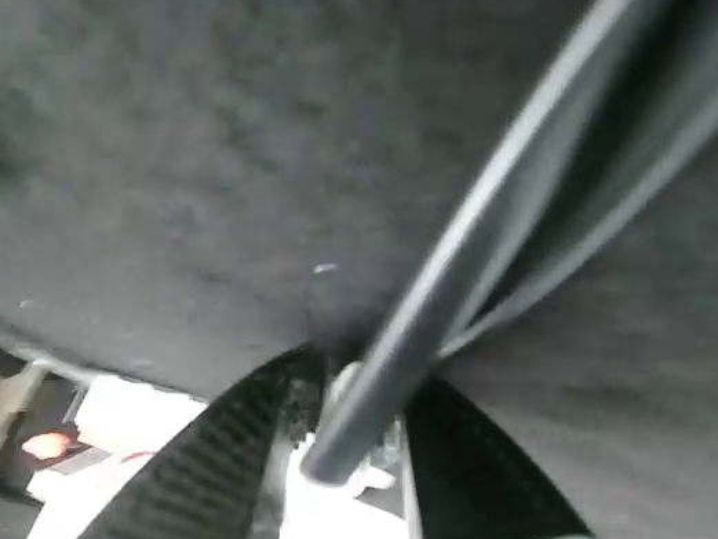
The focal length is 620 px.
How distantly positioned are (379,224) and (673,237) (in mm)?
36

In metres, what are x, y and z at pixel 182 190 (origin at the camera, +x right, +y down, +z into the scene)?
(-0.026, -0.012, 0.095)

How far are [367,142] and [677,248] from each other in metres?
0.03

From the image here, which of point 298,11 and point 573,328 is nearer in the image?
point 298,11

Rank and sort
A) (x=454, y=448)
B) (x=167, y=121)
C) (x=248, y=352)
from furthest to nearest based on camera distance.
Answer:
(x=248, y=352)
(x=454, y=448)
(x=167, y=121)

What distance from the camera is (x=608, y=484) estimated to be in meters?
0.14

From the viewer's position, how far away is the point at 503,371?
107 mm

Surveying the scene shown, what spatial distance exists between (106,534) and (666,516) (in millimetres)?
123

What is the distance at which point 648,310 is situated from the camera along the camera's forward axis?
0.244 ft

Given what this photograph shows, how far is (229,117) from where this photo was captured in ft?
0.24

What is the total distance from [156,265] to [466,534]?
3.09 inches

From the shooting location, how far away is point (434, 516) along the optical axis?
0.287 feet

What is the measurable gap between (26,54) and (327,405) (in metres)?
0.08

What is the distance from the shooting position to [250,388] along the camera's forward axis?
0.12m

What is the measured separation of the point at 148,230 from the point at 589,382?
79 mm

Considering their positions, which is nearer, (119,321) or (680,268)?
(680,268)

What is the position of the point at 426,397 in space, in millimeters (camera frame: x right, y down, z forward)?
(12, 24, 114)

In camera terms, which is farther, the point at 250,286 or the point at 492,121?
the point at 250,286

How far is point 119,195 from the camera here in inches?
4.12

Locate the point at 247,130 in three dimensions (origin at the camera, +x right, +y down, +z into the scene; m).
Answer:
(-0.013, -0.017, 0.075)

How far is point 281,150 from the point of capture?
76mm

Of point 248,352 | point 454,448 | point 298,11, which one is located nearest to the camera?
point 298,11

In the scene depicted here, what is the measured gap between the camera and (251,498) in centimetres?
9.2
